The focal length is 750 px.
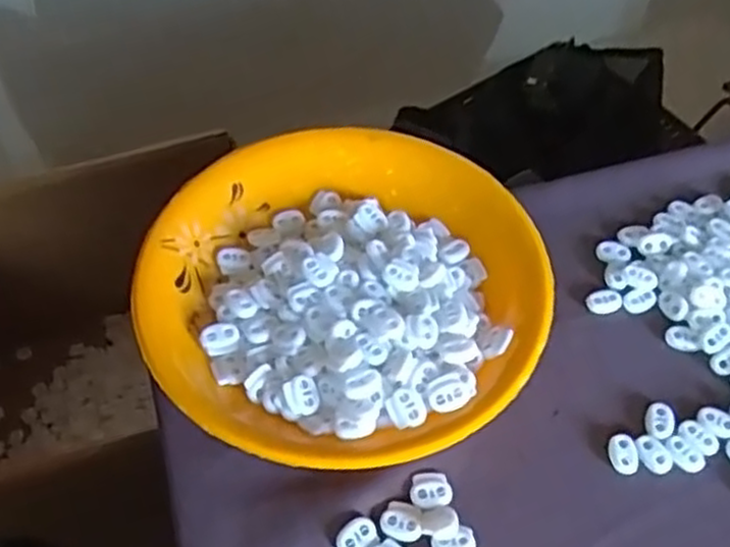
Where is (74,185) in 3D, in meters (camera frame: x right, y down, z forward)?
(-0.349, -0.105, 0.909)

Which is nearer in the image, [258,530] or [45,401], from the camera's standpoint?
[258,530]

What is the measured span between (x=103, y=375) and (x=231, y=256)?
0.604 m

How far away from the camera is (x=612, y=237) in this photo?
1.706 ft

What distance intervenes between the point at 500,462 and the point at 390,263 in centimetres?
13.4

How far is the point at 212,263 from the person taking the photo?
0.487 m

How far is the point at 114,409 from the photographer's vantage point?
3.186 feet

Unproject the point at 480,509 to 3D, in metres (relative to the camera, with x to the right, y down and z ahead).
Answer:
(0.062, 0.128, 0.406)

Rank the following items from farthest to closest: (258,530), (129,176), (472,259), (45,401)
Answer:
(45,401), (129,176), (472,259), (258,530)

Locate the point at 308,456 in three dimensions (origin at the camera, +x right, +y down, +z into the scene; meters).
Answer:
(-0.029, 0.094, 0.387)

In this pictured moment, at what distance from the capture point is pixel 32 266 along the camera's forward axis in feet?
3.402

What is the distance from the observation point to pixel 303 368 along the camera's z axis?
0.422 metres

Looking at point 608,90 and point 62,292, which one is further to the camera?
point 62,292

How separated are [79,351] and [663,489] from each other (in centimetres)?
85.5

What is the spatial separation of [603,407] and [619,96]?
1.596 feet

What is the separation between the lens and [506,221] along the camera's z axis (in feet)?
1.553

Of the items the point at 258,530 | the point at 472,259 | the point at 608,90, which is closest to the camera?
the point at 258,530

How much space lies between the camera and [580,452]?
0.430 metres

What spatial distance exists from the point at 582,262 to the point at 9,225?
2.354 feet

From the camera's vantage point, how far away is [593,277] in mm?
508

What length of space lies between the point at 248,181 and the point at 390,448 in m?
0.219

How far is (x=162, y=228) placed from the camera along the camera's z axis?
476 millimetres

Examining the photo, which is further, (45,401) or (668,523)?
(45,401)
